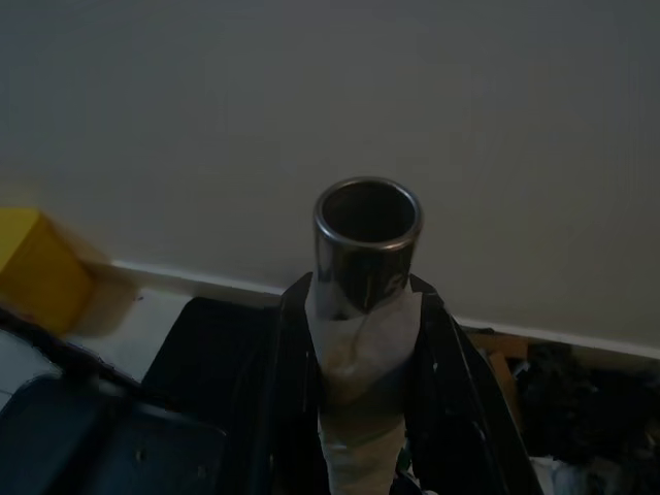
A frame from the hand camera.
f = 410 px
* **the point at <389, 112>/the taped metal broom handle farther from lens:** the point at <389, 112>
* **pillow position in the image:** pillow not found
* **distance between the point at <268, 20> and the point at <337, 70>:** 2.4 inches
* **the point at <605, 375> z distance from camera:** 20.1 inches
